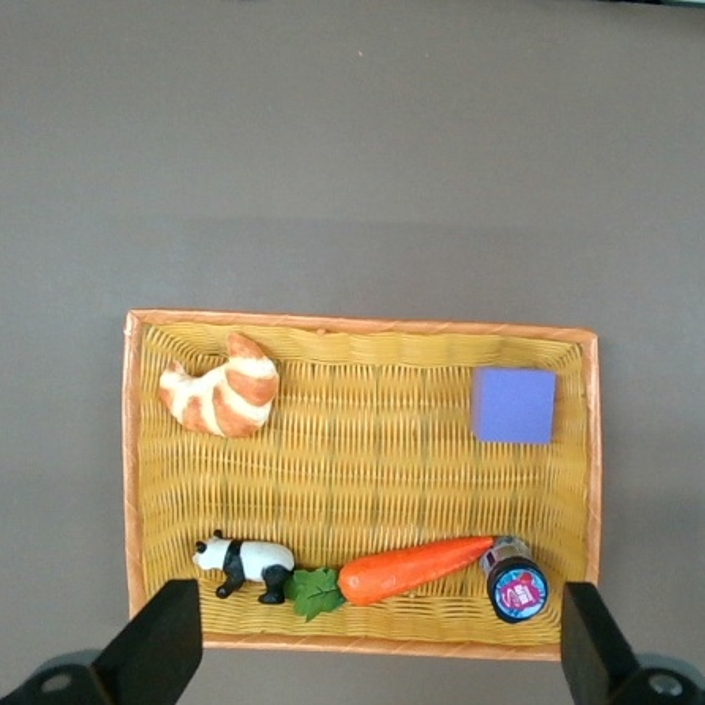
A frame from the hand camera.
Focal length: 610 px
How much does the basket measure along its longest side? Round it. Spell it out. Forty centimetres
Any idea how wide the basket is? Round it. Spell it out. Twenty-eight centimetres
